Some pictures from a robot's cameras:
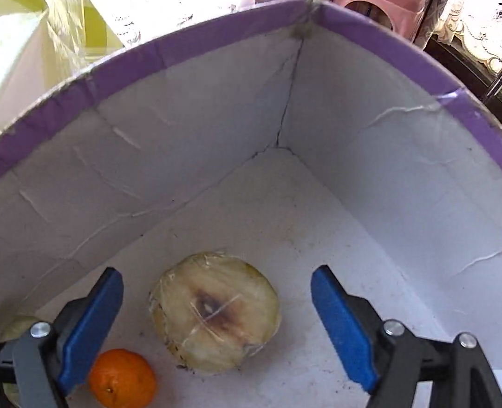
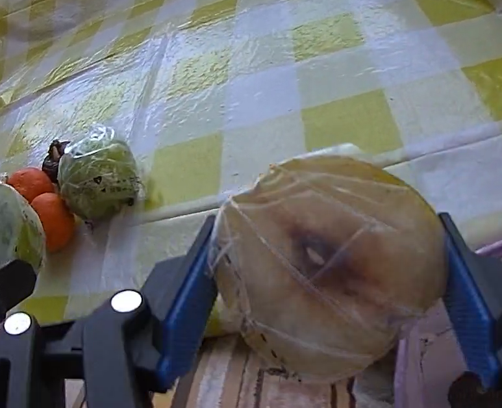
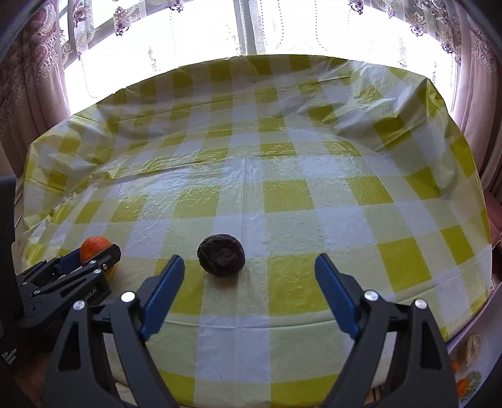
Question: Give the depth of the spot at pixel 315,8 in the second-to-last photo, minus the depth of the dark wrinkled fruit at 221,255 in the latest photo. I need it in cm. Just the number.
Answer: 17.7

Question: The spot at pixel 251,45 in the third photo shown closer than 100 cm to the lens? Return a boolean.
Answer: true

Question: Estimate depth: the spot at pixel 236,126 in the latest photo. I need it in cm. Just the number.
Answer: 40.1

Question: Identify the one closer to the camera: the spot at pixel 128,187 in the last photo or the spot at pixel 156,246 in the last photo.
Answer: spot at pixel 156,246 in the last photo

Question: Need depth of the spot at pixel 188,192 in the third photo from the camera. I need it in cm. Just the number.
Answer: 25.7

